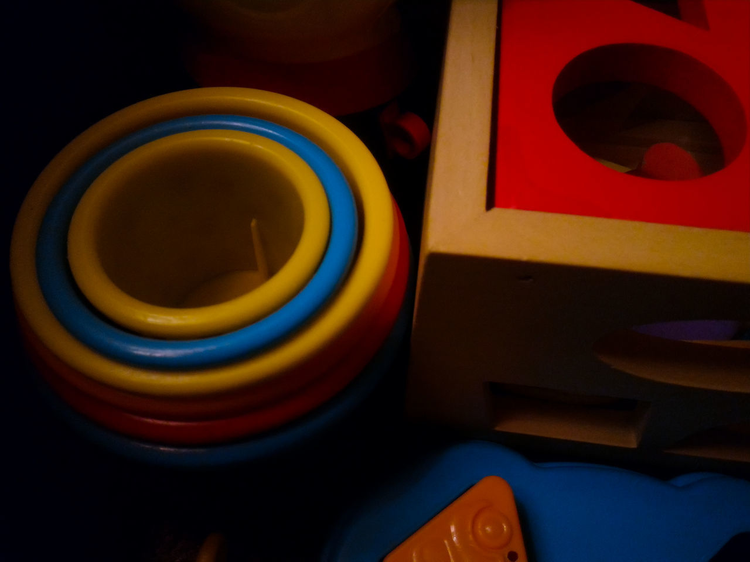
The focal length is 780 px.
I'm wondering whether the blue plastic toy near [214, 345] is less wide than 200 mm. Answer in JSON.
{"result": true}
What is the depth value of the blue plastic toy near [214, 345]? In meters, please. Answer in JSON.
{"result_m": 0.168}
